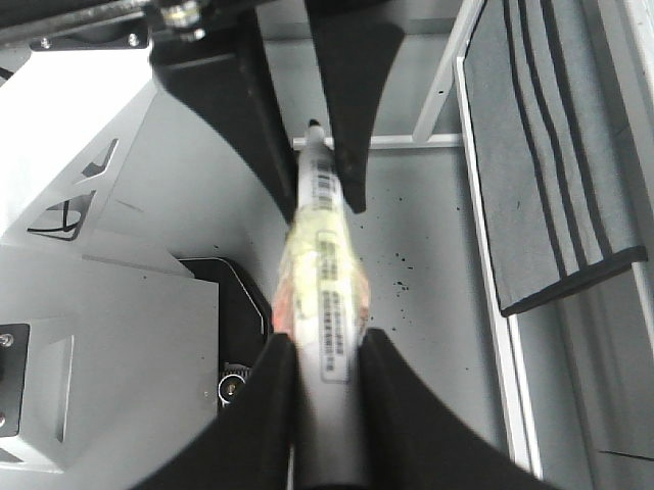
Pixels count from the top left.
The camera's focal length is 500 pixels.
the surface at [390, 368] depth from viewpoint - 3.7 inches.
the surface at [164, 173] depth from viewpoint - 46.6 inches.
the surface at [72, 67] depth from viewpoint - 16.9 inches.
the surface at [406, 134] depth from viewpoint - 47.5 inches.
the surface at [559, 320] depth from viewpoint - 41.5 inches.
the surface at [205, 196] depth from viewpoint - 45.9 inches.
